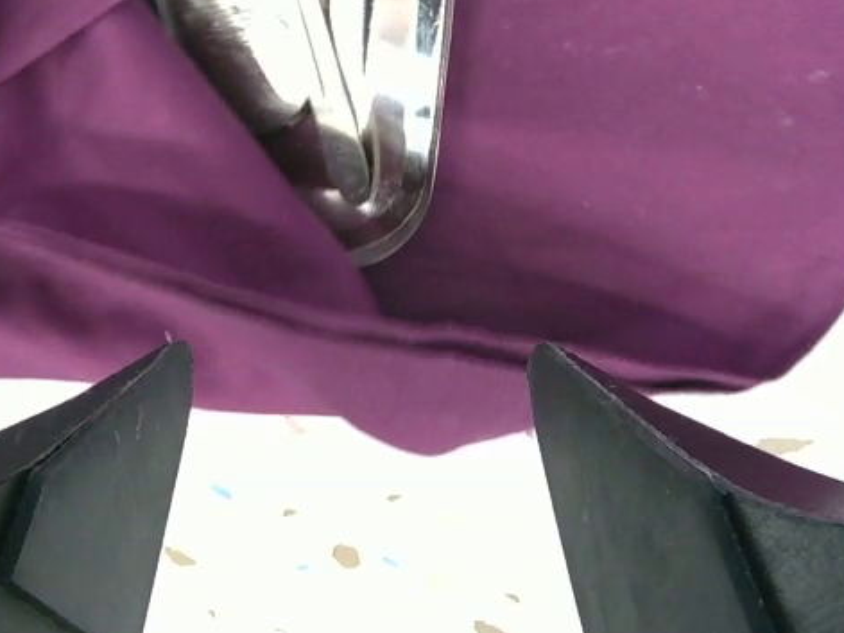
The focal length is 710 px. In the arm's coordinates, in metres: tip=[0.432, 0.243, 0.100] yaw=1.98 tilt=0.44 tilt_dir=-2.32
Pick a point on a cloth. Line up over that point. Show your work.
Cloth: at (22, 194)
Where the gripper would land: (409, 209)
Offset right in the image ≈ -0.099 m
Offset up in the image ≈ 0.016 m
Image right, in the arm's axes = (cos(yaw), sin(yaw)) = (cos(1.98), sin(1.98)) = (-0.398, 0.917)
Image up, in the arm's axes = (-sin(yaw), cos(yaw)) = (-0.917, -0.398)
Move = offset right * image right + offset up * image up = -0.099 * (-0.398, 0.917) + 0.016 * (-0.917, -0.398) = (0.025, -0.097) m
Goal = tip + move = (0.432, 0.243) + (0.025, -0.097) = (0.457, 0.146) m
Length of the move = sqrt(0.025^2 + (-0.097)^2) = 0.100 m
Already lined up (within 0.02 m)? 0.100 >= 0.02, so no
